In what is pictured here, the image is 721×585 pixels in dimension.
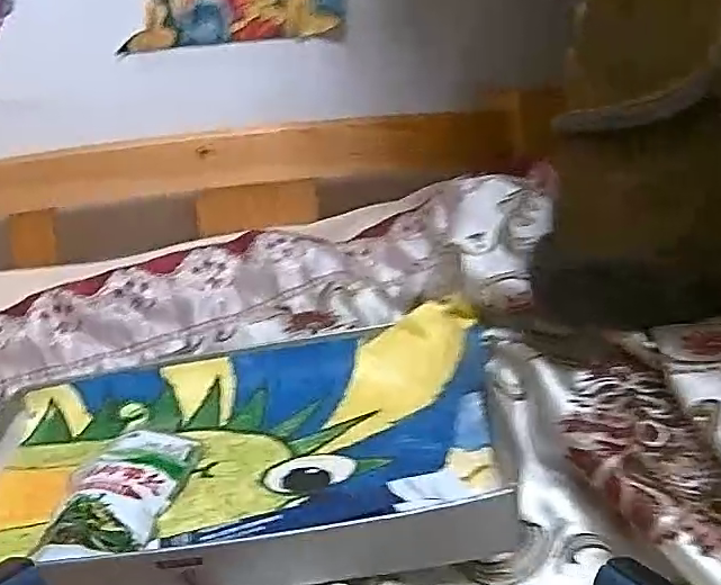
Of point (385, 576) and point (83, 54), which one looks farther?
point (83, 54)

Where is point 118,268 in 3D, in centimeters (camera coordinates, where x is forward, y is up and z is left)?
(74.1, 2.4, 21.7)

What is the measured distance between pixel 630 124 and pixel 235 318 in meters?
0.39

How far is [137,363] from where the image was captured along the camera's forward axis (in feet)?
2.32

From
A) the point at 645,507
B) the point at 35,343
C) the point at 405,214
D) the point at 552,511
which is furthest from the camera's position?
the point at 405,214

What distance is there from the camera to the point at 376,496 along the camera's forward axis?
45.3 centimetres

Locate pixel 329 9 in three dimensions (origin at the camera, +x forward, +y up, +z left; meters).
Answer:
(0.863, 0.301, 0.031)

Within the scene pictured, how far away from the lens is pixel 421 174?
2.819 ft

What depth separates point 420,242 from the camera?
0.76 m

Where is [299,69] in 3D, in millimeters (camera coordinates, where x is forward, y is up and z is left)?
(874, 237, 63)

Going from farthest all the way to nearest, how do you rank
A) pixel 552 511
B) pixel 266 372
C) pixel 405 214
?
pixel 405 214, pixel 266 372, pixel 552 511

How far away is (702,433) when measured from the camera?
1.354 ft

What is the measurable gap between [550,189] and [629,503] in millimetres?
334

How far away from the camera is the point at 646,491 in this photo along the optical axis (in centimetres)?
40.2

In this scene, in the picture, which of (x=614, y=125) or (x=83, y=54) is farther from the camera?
(x=83, y=54)

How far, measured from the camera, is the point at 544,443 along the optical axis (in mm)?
483

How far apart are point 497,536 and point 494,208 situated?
13.35 inches

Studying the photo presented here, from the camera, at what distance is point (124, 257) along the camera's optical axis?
2.689 ft

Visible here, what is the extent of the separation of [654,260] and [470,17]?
0.49 metres

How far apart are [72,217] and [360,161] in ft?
0.96

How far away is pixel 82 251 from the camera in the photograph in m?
0.81

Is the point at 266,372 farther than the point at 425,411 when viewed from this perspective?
Yes

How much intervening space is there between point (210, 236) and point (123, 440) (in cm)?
32.0
